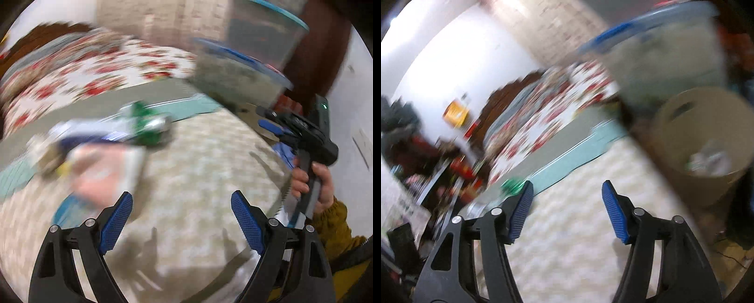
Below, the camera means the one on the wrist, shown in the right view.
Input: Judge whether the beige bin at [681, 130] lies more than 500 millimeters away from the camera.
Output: nope
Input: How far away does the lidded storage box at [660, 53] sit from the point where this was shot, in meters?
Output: 0.208 meters
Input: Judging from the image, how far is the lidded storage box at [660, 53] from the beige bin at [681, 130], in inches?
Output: 6.8 inches
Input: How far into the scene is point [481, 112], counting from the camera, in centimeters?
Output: 199.7 centimeters
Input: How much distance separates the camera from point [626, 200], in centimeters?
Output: 8.5 centimeters
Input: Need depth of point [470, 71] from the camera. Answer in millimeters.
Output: 1740 millimeters
